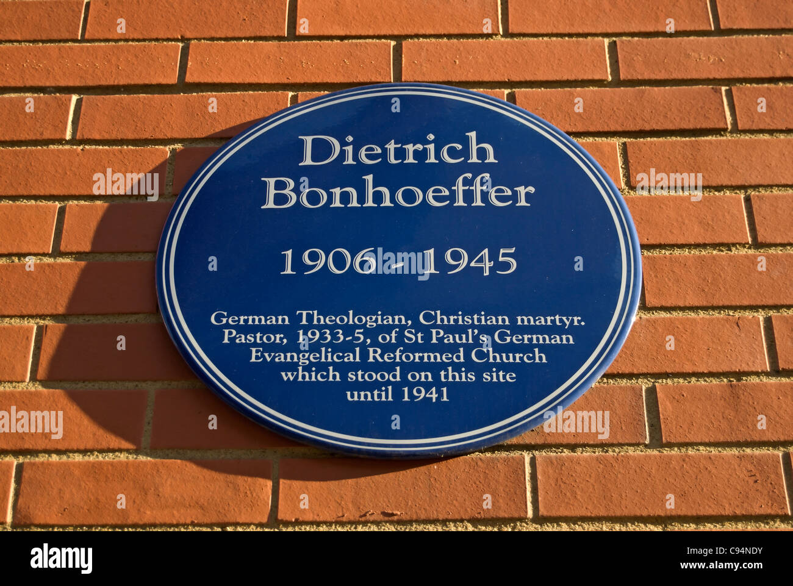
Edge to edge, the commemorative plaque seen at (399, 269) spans 43.8 centimetres.
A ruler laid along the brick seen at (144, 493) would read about 22.0 centimetres.
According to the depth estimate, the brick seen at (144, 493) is 91.5 centimetres from the camera.
